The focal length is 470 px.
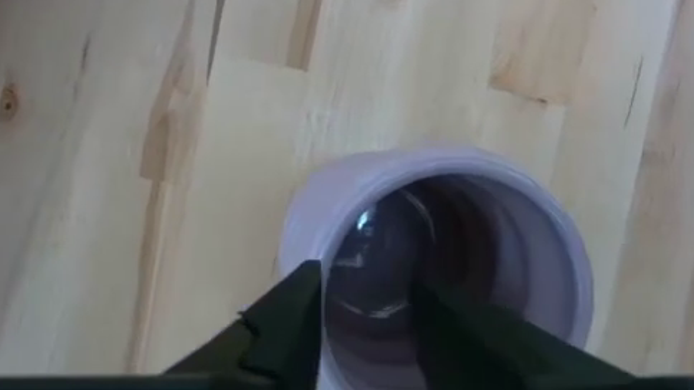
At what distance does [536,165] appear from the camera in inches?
9.54

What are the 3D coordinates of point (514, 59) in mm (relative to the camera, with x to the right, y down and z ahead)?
(84, -69, 240)

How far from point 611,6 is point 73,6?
26.6cm

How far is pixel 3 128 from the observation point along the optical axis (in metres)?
0.20

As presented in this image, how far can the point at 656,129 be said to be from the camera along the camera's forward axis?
9.96 inches

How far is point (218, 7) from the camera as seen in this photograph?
0.21 m

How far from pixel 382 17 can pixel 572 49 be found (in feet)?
0.33

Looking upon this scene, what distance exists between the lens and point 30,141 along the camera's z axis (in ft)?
0.66

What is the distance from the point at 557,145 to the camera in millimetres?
244

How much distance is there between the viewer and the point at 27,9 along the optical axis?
20.1 cm

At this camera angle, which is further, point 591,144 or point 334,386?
point 591,144

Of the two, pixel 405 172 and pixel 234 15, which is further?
pixel 234 15

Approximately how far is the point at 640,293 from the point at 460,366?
8.85 inches

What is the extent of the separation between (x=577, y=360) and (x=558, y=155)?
0.20 meters

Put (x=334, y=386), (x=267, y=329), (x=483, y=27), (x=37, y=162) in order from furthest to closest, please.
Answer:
(x=483, y=27)
(x=37, y=162)
(x=334, y=386)
(x=267, y=329)

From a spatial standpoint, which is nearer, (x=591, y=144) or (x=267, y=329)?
(x=267, y=329)

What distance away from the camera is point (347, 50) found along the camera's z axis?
0.741 feet

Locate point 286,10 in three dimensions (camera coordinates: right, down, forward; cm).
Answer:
(-2.9, -8.8, 22.1)

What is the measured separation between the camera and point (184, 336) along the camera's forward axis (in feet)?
0.70

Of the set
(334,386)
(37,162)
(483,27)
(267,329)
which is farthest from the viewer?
(483,27)

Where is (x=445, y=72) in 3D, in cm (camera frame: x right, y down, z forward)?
(4.8, -6.1, 23.4)

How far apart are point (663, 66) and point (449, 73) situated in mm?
119

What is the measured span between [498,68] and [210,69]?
143 mm
